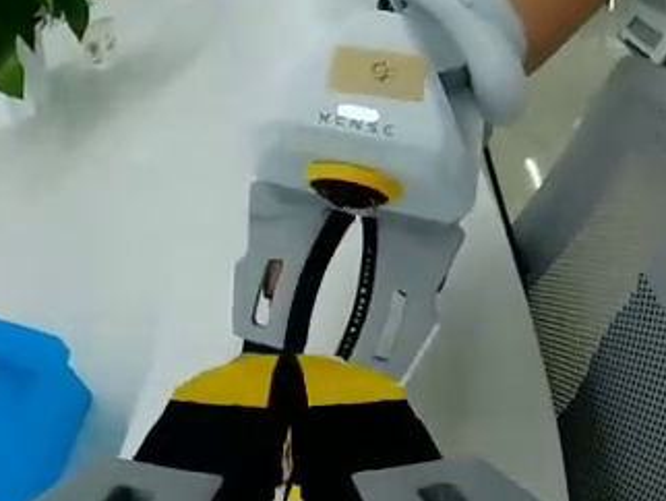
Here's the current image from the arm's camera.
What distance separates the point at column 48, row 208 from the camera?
0.355 metres.
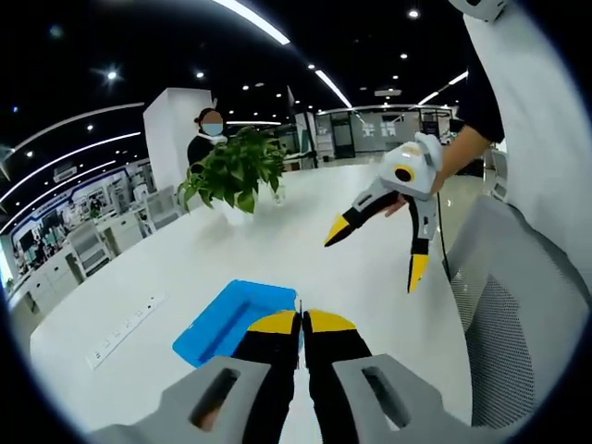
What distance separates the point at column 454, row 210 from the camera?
2.372 metres.
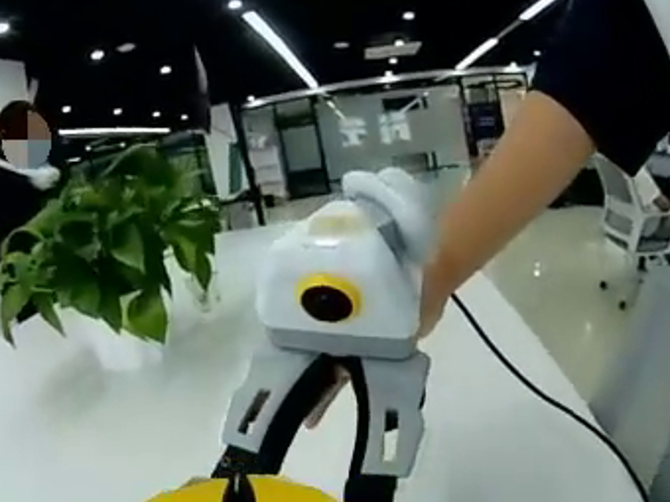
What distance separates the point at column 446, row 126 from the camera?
5.868 metres.
